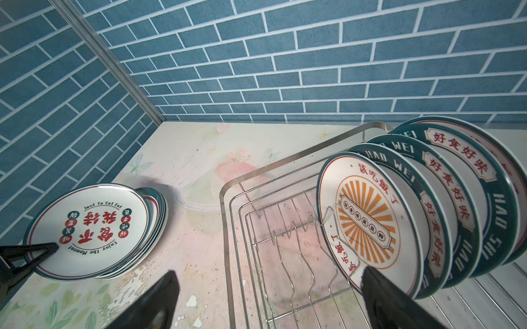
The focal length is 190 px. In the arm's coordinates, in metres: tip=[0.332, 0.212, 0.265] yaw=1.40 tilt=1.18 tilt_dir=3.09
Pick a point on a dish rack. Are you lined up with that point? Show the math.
Dish rack: pixel (288, 288)
Where the gripper would land if it went straight down: (310, 318)
Offset right in the picture ≈ -0.030 m
Offset up in the picture ≈ 0.040 m
Picture right, in the arm's axes = (cos(yaw), sin(yaw)) = (cos(1.40), sin(1.40)) = (0.170, 0.985)
Picture up, in the arm's axes = (-sin(yaw), cos(yaw)) = (-0.985, 0.170)
Move = offset right × picture right + offset up × picture up = -0.030 × (0.170, 0.985) + 0.040 × (-0.985, 0.170) = (-0.044, -0.023) m
Goal = tip + move = (0.332, 0.212) + (-0.044, -0.023) = (0.288, 0.189) m
Length of the move = √((-0.044)² + (-0.023)²) = 0.050 m
Lined up (within 0.02 m)? 0.050 ≥ 0.02, so no
